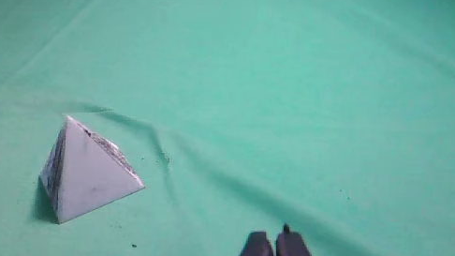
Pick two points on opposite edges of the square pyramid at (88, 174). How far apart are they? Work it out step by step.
Physical span ≈ 6.4 cm
Endpoints: (64, 120), (102, 206)
Span in pixels = √((102 − 64)² + (206 − 120)²) = 94 px
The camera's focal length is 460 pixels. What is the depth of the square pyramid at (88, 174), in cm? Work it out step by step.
Depth = focal length × physical span / span in pixels = 460 × 6.4 / 94 = 31.3 cm
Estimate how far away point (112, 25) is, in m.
0.570
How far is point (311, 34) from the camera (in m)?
0.533
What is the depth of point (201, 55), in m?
0.500
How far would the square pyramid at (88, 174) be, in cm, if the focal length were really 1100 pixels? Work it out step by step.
Depth = focal length × physical span / span in pixels = 1100 × 6.4 / 94 = 74.9 cm
